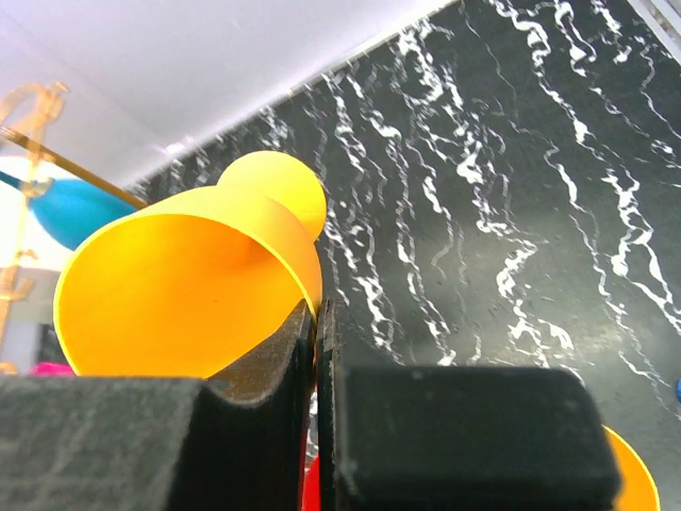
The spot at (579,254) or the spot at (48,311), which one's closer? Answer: spot at (579,254)
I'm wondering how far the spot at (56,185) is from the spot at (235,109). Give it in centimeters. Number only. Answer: 40.4
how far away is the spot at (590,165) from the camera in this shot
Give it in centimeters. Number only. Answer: 44.5
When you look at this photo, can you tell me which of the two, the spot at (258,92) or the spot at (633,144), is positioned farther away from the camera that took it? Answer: spot at (258,92)
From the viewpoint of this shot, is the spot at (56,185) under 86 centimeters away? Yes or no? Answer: Yes.
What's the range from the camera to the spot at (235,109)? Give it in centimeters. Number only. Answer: 75.3
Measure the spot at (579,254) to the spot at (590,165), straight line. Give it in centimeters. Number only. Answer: 10.3
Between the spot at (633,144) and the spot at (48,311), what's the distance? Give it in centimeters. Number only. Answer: 82.7
